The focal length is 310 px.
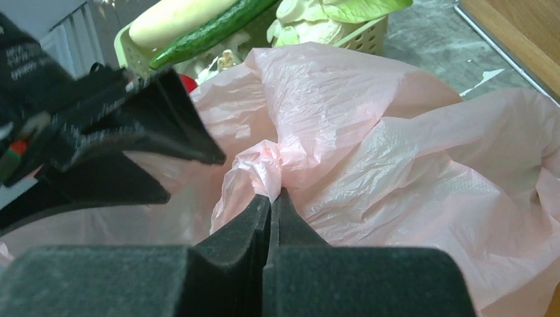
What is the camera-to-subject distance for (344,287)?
31 mm

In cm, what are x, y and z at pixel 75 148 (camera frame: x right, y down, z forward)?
(-9.3, -0.4, 14.2)

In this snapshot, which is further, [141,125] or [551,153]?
[551,153]

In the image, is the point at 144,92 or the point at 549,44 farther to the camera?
the point at 549,44

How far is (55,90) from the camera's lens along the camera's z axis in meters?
0.166

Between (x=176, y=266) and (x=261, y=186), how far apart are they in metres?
0.101

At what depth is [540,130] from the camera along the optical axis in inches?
8.28

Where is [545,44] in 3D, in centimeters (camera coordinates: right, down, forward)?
(26.8, -11.5, 30.5)

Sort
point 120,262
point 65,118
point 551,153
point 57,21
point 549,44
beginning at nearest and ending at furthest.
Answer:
1. point 120,262
2. point 65,118
3. point 551,153
4. point 549,44
5. point 57,21

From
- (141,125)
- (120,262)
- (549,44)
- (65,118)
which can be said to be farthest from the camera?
(549,44)

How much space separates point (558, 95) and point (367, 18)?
0.650 ft

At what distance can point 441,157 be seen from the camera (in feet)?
0.534

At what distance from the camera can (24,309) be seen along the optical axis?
3.0 centimetres

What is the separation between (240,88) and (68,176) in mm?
133

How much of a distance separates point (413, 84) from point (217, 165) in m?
0.141

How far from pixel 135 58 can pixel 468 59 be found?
407 millimetres

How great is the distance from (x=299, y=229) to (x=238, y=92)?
0.158 m

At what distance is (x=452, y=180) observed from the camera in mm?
162

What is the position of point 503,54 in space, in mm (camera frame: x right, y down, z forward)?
(238, -111, 322)

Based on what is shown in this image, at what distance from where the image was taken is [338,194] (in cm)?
15.0

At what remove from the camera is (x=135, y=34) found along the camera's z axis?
37.9 centimetres

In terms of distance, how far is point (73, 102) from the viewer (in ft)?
0.527

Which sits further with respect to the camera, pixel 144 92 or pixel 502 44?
pixel 502 44
